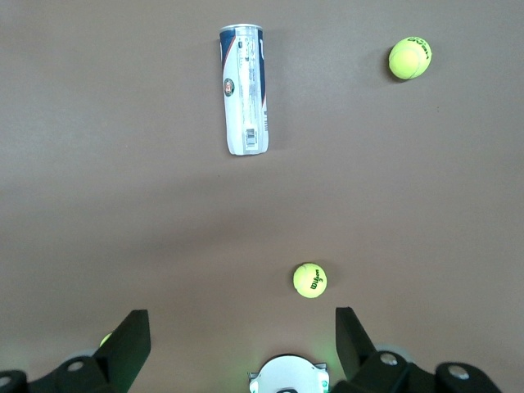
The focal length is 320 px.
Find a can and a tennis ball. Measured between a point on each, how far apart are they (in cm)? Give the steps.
Can: pixel (241, 40), depth ≈ 51.7 cm
Tennis ball: pixel (410, 56), depth ≈ 52.7 cm
Gap in the image plane ≈ 28.4 cm
Depth gap = 52.7 - 51.7 = 1.0 cm
Total distance = √(gap in the image plane² + depth gap²) = √(28.4² + 1.0²) = 28.4 cm
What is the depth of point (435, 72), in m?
0.575
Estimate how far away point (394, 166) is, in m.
0.622
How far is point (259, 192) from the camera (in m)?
0.641
